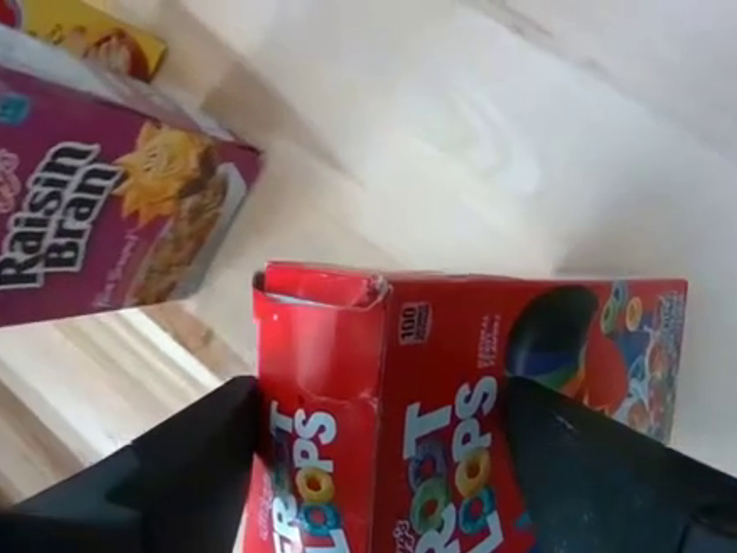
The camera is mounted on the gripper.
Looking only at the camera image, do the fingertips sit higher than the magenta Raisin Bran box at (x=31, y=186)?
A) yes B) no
B
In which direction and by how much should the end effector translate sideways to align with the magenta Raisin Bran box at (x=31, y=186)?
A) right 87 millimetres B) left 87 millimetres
B
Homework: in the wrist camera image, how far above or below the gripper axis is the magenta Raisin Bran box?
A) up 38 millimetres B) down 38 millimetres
A
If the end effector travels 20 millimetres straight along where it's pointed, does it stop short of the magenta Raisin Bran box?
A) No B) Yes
B
